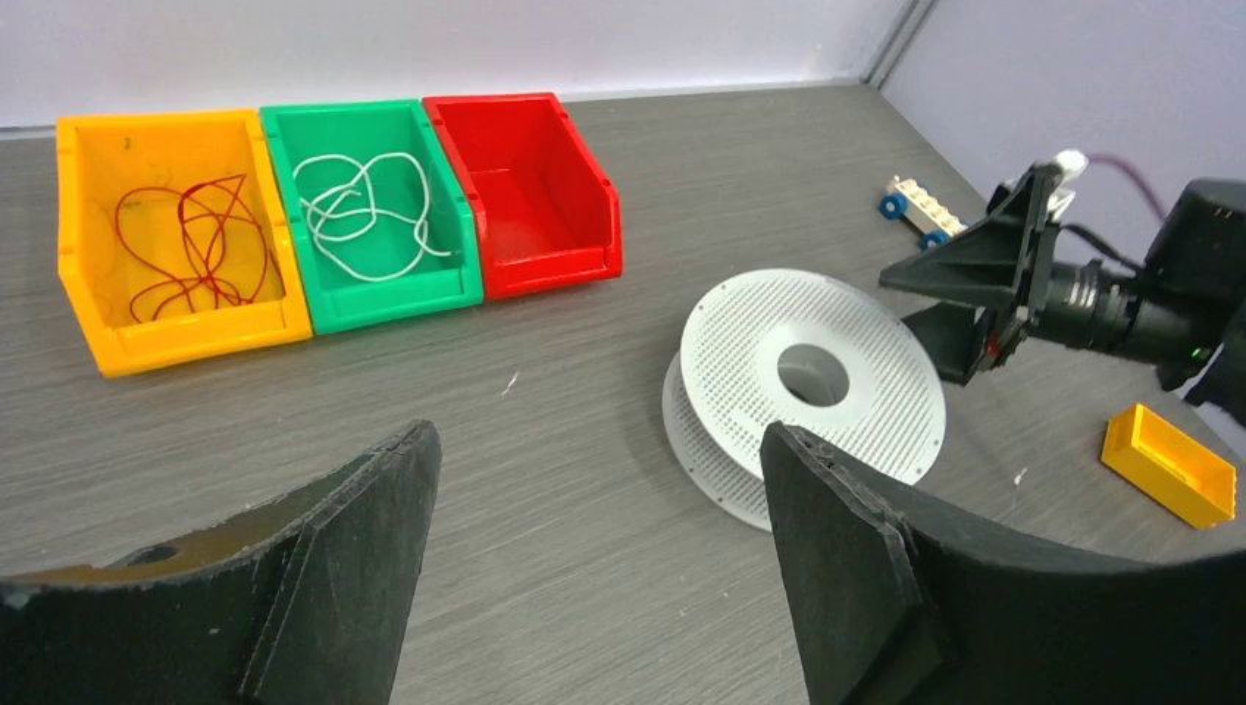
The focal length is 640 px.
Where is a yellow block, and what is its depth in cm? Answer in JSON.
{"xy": [1171, 463], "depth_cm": 59.1}
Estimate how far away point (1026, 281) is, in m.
0.411
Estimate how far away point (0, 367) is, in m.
0.394
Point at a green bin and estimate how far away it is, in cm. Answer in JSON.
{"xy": [281, 163], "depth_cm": 44.5}
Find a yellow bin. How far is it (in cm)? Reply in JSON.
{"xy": [71, 221], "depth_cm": 37.6}
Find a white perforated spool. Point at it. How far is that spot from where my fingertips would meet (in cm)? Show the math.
Where the fingertips would meet: pixel (609, 432), depth ≈ 14.9 cm
White perforated spool: pixel (736, 354), depth ≈ 46.3 cm
Ahead = object depth - fingertip depth = 46.3 - 14.9 = 31.4 cm
Right of the fingertips ≈ 8.6 cm
Down from the fingertips ≈ -1.8 cm
Total distance = √(ahead² + right² + down²) = √(31.4² + 8.6² + (-1.8)²) = 32.6 cm
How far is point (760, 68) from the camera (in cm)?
84.0
